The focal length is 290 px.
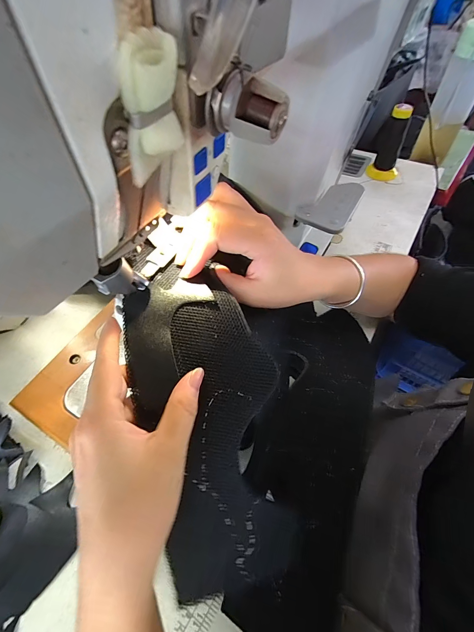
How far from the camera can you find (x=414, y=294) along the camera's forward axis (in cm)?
32.9

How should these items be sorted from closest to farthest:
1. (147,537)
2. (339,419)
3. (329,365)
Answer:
(147,537)
(339,419)
(329,365)

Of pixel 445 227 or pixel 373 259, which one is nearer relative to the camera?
pixel 373 259

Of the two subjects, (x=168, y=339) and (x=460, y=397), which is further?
(x=460, y=397)

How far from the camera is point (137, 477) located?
0.503ft

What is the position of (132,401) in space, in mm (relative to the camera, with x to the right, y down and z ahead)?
(-72, 59, 202)

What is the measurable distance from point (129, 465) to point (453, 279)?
344 millimetres

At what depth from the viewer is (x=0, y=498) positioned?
11.95 inches

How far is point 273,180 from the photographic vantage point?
15.44 inches

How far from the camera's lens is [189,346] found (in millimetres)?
212

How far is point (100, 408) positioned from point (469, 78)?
2.501ft

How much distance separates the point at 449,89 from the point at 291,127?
43.8 cm

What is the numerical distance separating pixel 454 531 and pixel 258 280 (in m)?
0.202

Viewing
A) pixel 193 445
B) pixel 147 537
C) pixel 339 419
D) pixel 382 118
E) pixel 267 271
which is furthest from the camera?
pixel 382 118

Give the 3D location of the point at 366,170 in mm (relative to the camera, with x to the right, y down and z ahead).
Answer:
(267, -301, 604)

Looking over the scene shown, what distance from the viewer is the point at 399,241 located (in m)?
0.491

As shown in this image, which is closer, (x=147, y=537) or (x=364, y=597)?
(x=147, y=537)

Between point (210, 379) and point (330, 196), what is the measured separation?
34.1cm

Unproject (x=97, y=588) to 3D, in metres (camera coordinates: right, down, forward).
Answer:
(-0.065, 0.128, 0.137)

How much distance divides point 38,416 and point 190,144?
35.8cm

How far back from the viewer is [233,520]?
19.9cm

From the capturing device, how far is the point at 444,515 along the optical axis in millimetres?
184

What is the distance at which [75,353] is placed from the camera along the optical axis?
1.267 feet
